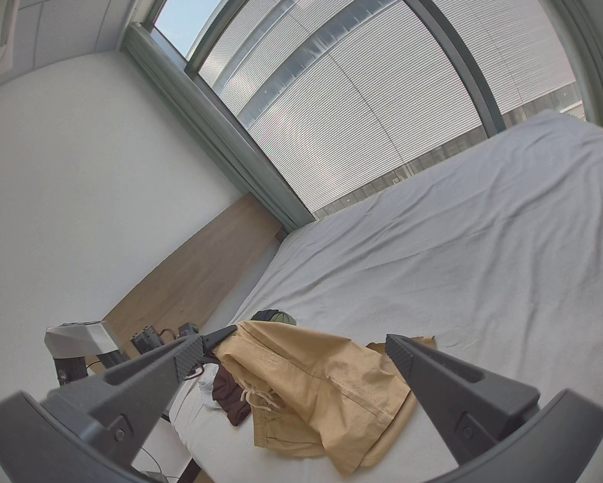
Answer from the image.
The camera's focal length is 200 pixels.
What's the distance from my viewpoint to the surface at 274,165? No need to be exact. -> Close to 58 in.
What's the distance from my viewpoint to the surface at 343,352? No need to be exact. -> Close to 16 in.
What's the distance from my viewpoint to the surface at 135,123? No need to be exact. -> Close to 40 in.
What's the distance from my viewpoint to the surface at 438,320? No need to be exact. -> Close to 14 in.
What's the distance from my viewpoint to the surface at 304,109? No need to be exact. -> Close to 46 in.
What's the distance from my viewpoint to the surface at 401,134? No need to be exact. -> Close to 41 in.
